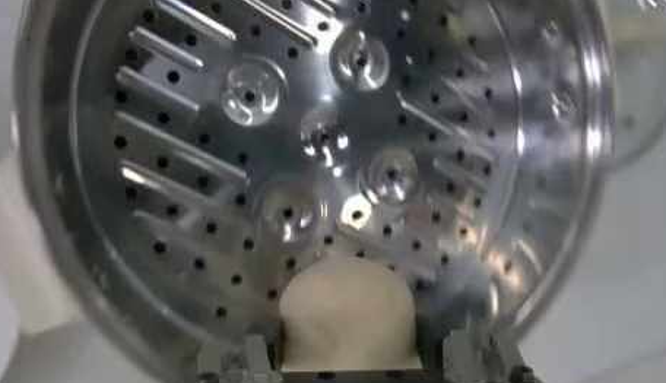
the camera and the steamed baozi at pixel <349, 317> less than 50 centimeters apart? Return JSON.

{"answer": true}

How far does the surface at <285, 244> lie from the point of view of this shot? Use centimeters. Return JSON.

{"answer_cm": 30.4}

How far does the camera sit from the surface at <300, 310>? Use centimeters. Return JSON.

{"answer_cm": 22.7}

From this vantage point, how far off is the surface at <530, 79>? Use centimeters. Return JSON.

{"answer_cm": 31.8}

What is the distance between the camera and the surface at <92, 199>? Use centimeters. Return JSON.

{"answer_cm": 27.1}

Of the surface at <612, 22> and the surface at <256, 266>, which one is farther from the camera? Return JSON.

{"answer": "surface at <612, 22>"}

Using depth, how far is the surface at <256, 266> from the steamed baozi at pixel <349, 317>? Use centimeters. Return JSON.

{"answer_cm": 9.6}

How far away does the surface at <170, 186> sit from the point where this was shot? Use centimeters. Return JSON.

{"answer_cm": 28.3}

